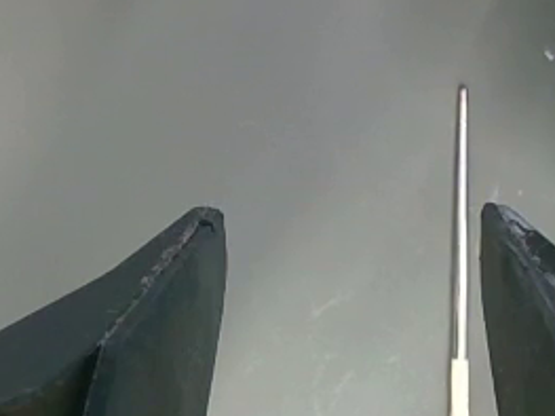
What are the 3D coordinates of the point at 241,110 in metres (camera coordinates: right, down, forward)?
(-0.012, -0.034, 0.289)

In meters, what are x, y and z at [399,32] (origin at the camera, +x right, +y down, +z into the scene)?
(0.044, -0.063, 0.290)

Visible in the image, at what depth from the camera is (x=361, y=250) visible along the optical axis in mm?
307

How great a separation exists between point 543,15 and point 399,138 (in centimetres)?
7.1

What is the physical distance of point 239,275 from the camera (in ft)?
0.994

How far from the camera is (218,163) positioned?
0.958 feet

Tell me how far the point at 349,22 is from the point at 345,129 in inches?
1.52

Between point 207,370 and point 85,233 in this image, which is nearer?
point 207,370

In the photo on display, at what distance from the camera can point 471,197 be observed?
308 millimetres

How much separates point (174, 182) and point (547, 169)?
0.141 metres

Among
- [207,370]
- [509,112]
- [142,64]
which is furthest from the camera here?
[509,112]

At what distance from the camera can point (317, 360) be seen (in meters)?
0.315

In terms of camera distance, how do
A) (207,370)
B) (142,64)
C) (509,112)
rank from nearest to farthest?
1. (207,370)
2. (142,64)
3. (509,112)

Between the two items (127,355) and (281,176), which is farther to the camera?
(281,176)

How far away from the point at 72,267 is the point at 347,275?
9.7 centimetres

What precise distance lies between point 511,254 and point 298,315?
0.196m

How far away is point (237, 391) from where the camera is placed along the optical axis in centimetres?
31.3

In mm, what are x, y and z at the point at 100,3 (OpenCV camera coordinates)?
(-59, -68, 273)

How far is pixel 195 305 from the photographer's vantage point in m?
0.125

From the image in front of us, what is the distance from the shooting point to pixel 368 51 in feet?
0.951

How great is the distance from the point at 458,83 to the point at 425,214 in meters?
0.050

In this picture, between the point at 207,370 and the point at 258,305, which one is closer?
the point at 207,370

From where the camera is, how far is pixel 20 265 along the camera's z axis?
29.0 centimetres
